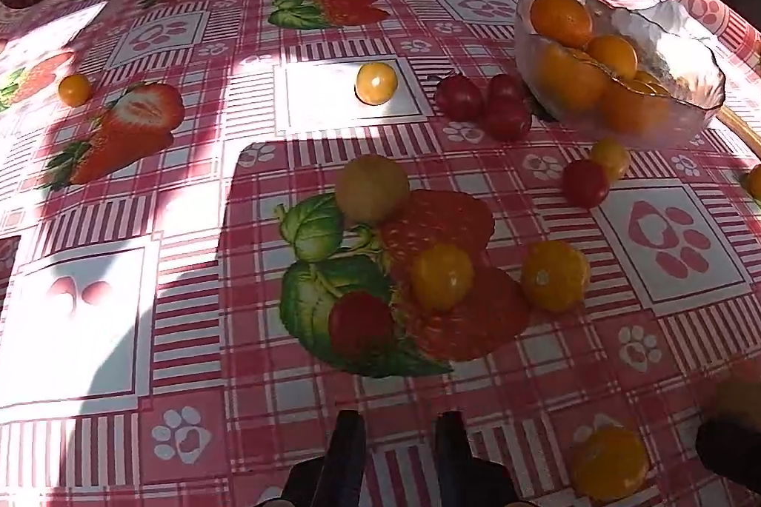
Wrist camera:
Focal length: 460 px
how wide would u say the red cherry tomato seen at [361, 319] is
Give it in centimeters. I'd say 2.1 centimeters.
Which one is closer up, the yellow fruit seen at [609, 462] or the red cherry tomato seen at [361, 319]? The yellow fruit, I think.
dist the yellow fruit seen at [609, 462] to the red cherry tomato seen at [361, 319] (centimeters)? 8.7 centimeters or so.
